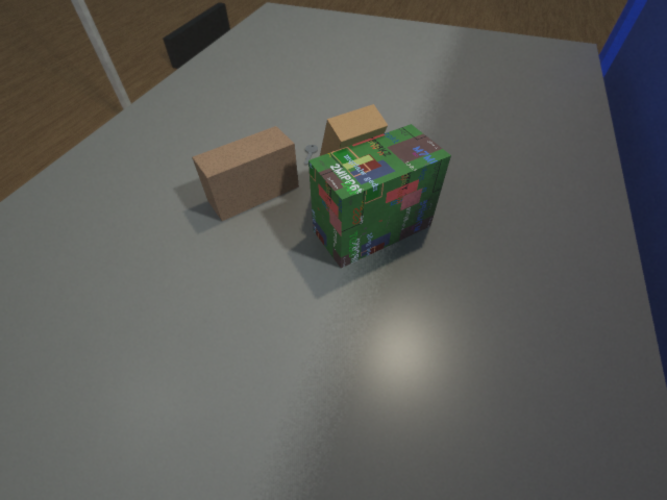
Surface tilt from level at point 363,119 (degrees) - 19 degrees
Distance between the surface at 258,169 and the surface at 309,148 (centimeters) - 14cm
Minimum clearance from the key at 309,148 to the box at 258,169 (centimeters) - 3cm
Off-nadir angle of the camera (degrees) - 39 degrees
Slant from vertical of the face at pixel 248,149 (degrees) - 90 degrees
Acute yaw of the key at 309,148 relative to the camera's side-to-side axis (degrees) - 88 degrees
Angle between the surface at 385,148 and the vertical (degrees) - 90 degrees
